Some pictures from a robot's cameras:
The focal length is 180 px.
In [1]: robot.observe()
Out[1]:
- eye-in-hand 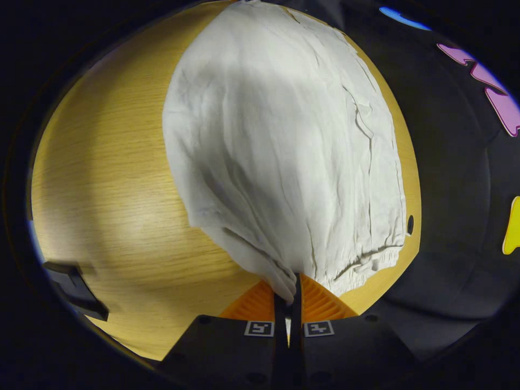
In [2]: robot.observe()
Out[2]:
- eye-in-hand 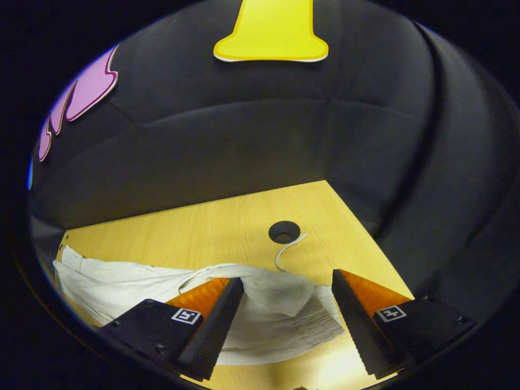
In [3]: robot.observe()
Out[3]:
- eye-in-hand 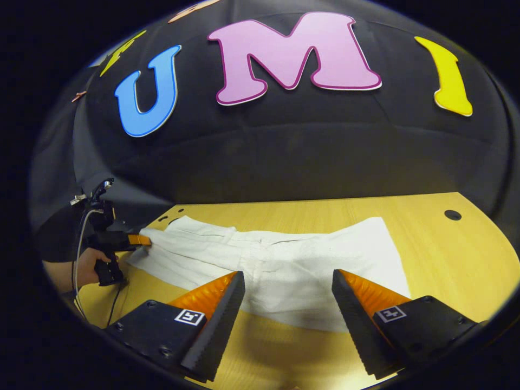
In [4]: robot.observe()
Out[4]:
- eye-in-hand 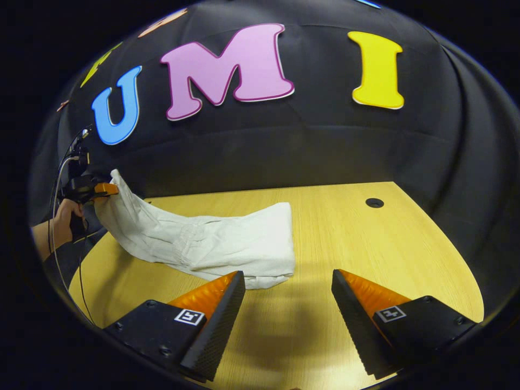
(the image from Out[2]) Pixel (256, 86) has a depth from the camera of 196 mm.
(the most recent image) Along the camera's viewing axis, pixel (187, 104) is 398 mm out.
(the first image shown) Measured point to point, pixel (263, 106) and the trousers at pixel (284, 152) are 47 mm apart.
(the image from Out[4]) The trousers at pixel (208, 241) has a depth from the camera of 399 mm.
